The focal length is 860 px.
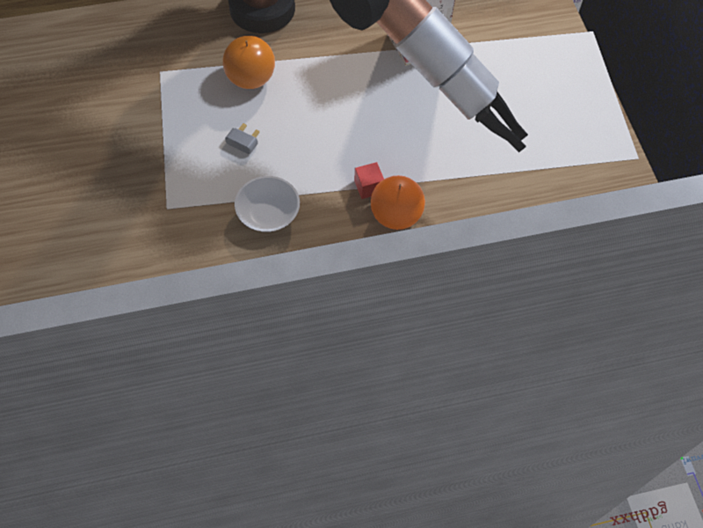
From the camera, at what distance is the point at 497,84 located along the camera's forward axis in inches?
41.82

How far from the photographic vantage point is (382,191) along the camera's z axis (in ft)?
3.729

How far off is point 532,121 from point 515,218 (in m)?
0.770

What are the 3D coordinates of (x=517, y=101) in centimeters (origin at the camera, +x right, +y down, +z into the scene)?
(24.8, -24.3, 129.0)

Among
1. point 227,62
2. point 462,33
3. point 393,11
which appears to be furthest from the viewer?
point 462,33

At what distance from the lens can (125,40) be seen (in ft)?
4.360

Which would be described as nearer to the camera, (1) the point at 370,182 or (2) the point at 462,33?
(1) the point at 370,182

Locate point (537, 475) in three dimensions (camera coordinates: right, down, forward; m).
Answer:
(0.261, 0.297, 1.210)

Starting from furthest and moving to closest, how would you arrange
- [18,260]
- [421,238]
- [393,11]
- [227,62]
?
[227,62] → [18,260] → [393,11] → [421,238]

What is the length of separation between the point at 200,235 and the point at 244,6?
0.388 meters

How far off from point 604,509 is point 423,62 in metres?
1.025

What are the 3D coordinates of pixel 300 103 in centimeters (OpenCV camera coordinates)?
(-7.5, -23.8, 127.9)

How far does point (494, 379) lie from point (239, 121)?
64.3 cm

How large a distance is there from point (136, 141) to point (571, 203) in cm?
83.5

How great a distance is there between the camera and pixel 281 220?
46.36 inches

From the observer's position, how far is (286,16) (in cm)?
133.0

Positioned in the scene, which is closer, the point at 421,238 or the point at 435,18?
the point at 421,238

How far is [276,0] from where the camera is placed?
132.3 centimetres

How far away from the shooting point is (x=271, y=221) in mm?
1177

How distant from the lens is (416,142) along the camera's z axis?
1.251 metres

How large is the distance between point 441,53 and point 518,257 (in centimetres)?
51.1

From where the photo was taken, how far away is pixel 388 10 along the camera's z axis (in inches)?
39.46
